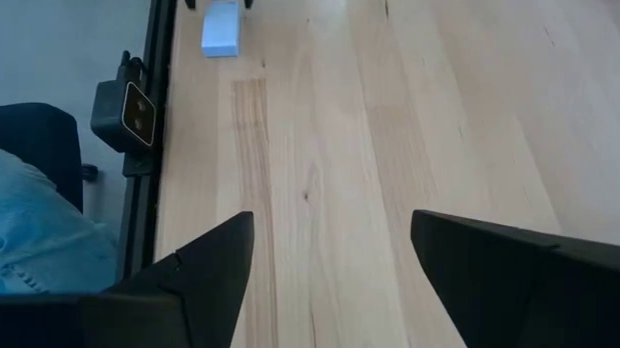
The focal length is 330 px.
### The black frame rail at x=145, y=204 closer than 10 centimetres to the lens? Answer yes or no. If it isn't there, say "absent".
No

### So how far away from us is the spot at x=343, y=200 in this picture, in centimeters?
27.7

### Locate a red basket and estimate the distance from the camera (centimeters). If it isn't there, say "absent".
absent

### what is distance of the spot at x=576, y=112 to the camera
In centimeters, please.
30.9

